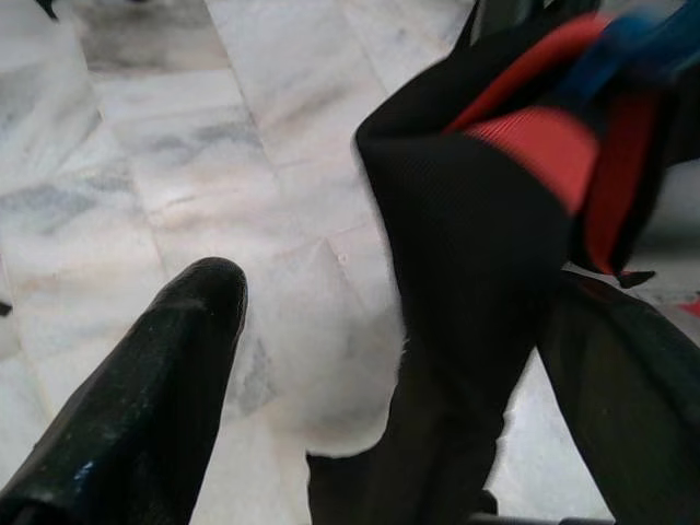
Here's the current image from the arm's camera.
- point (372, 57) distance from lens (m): 1.07
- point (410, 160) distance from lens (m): 0.09
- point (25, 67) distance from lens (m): 0.98
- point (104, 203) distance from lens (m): 0.88
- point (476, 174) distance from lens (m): 0.08
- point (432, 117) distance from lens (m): 0.09
